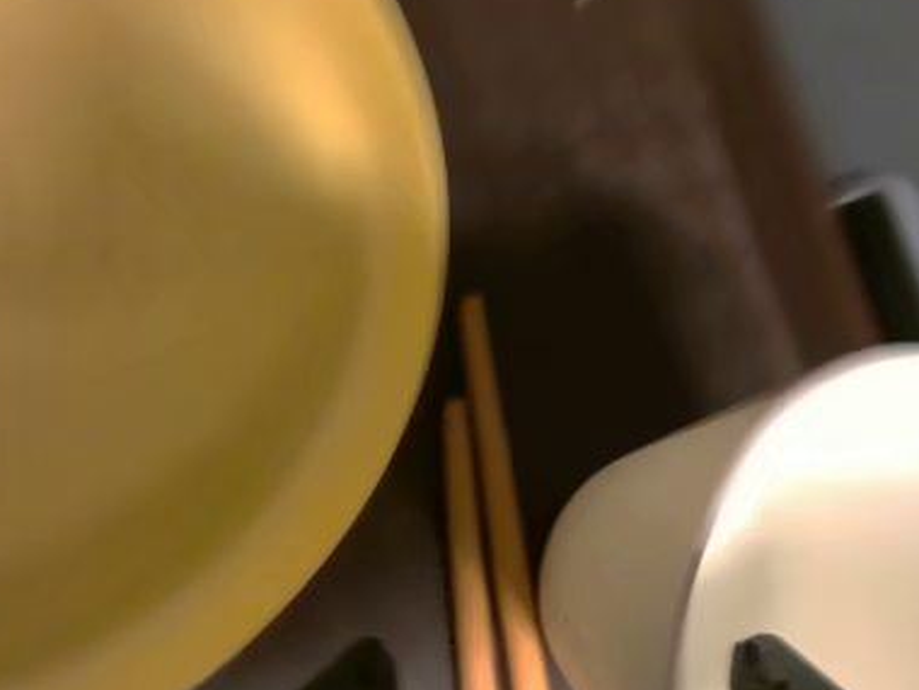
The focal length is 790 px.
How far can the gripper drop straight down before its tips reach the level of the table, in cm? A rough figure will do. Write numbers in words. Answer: Six centimetres
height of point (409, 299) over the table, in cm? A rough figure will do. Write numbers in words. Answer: Two centimetres
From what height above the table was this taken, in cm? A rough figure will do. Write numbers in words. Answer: Fifteen centimetres
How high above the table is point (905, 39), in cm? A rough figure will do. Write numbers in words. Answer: Four centimetres
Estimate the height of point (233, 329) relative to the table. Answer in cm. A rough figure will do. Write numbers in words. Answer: Zero centimetres
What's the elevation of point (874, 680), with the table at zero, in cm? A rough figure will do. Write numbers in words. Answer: Four centimetres
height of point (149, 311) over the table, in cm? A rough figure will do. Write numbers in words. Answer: Zero centimetres
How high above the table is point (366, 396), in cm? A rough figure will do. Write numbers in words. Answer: Two centimetres
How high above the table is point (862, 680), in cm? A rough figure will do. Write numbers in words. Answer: Four centimetres
